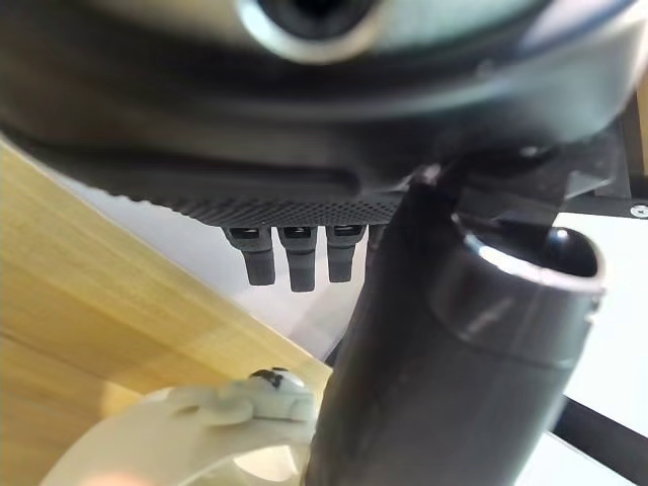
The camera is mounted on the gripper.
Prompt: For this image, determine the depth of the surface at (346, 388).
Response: 8 cm

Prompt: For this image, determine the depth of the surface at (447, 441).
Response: 6 cm

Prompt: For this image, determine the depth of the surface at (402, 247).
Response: 6 cm

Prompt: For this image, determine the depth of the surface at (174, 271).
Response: 16 cm

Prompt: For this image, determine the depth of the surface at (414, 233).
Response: 6 cm

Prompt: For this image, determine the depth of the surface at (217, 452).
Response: 11 cm

